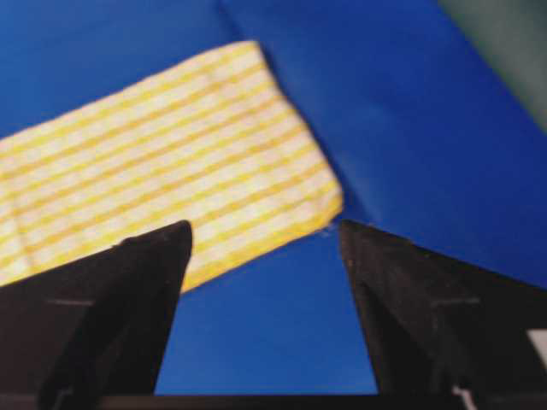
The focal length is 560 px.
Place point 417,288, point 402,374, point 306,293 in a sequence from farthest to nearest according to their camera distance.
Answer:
point 306,293
point 402,374
point 417,288

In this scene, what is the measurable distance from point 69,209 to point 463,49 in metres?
0.260

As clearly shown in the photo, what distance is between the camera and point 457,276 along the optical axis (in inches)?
4.00

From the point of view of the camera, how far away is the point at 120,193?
313 millimetres

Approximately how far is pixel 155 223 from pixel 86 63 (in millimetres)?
131

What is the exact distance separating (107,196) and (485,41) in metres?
0.247

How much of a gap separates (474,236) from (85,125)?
0.234 meters

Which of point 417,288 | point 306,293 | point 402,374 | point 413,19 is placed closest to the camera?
point 417,288

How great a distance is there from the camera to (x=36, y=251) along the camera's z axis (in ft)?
0.975

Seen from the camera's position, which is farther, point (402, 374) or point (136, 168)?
point (136, 168)

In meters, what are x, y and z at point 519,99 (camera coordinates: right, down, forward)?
(0.149, -0.068, 0.331)

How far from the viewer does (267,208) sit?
0.986ft

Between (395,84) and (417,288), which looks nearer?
(417,288)

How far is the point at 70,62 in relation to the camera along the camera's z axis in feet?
1.191

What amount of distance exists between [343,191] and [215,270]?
84 millimetres

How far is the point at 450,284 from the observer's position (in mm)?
96

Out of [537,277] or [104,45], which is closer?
[537,277]

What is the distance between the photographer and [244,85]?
1.094 ft

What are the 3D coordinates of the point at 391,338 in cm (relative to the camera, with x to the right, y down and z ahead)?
(2.9, 3.0, 13.3)

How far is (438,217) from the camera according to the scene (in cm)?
30.5

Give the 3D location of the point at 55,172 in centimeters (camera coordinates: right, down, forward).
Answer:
(-12.4, -2.4, 32.0)

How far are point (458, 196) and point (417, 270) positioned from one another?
220 mm

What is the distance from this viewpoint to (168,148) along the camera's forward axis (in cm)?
32.1
